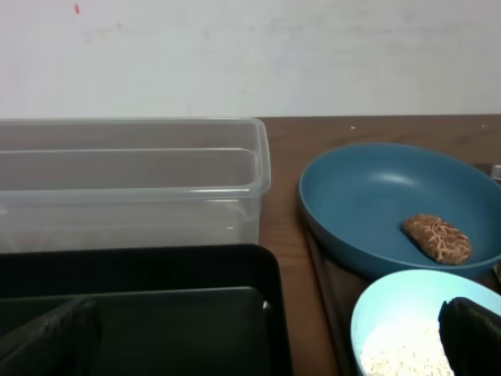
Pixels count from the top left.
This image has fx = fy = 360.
Project the fingertip-to-dark-blue plate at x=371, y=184 vector onto the approach axis: how long is it (inches)?

12.1

What is the fingertip distance to the rice (inches)?

7.3

left or right of the jaws: the dark-blue plate

right

